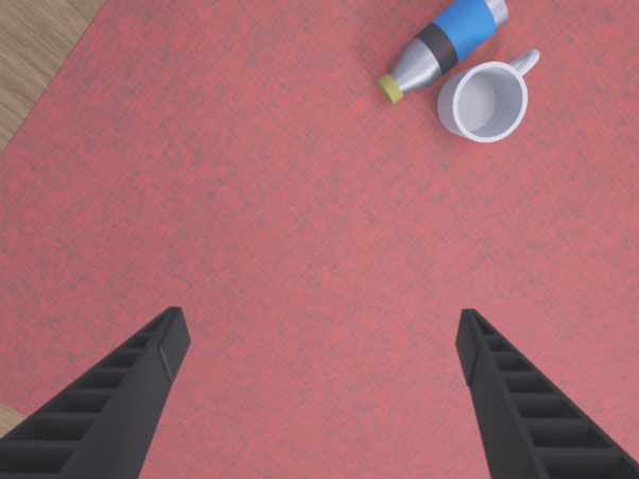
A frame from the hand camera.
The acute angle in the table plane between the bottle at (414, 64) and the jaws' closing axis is 39 deg.
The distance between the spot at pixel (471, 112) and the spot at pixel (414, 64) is 10.0 cm.
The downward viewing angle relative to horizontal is 73 deg.
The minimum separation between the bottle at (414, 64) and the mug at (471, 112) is 1.0 cm.
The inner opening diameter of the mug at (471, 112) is 6.7 cm.
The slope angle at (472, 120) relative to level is 0 deg.
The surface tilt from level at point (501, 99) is 86 deg.
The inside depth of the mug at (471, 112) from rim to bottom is 6.0 cm.
